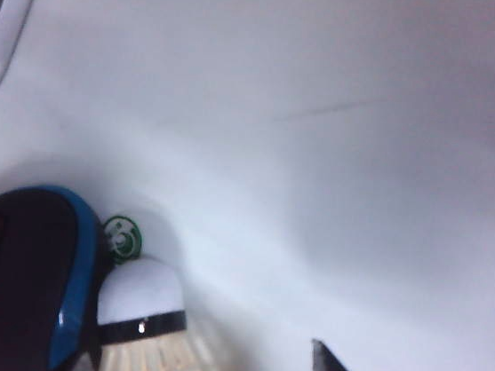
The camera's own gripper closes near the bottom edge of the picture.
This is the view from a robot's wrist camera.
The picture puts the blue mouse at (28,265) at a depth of 12.2 cm.
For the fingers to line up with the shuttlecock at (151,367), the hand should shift 1.4 cm left.
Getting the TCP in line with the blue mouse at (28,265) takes 5.4 cm left and 0.1 cm up.
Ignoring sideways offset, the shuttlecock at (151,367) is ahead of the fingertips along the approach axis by 0.9 cm.
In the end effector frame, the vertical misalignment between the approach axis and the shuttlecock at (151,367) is 1.5 cm down.
